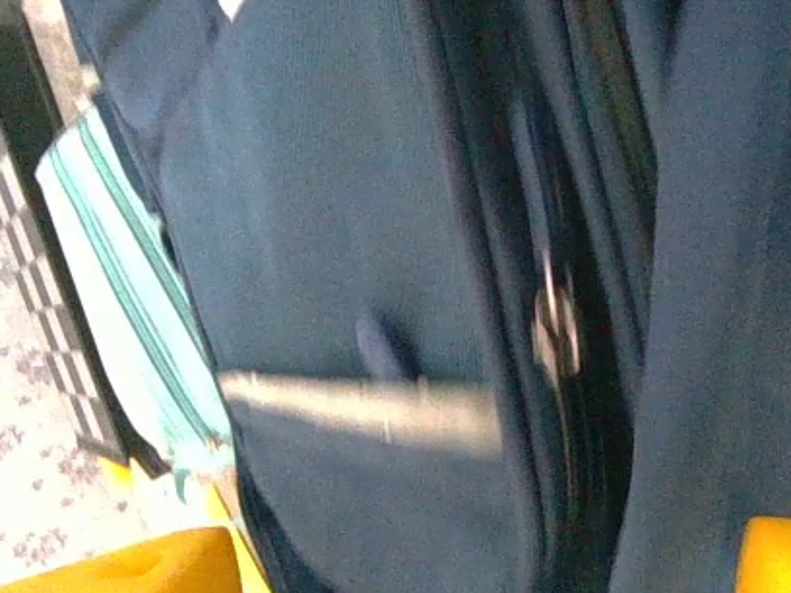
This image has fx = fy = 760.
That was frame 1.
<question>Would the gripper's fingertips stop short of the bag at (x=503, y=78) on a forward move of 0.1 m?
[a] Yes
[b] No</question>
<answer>b</answer>
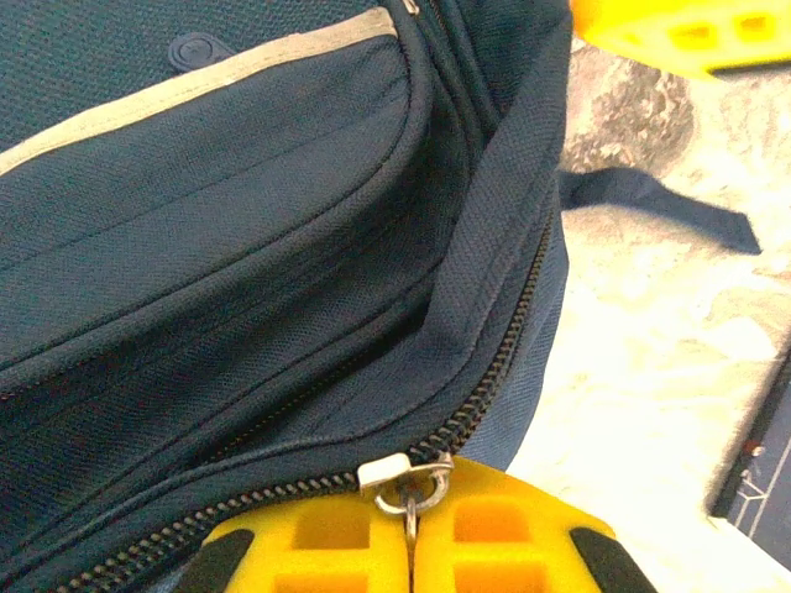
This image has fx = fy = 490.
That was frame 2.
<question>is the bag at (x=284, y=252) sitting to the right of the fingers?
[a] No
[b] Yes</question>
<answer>a</answer>
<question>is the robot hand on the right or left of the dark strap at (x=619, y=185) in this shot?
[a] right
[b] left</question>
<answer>b</answer>
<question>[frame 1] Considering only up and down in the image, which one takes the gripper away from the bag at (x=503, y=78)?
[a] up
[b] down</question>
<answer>b</answer>
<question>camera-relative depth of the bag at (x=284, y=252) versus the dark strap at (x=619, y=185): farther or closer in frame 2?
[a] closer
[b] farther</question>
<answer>a</answer>
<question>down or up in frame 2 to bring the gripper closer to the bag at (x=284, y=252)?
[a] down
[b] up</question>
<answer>b</answer>
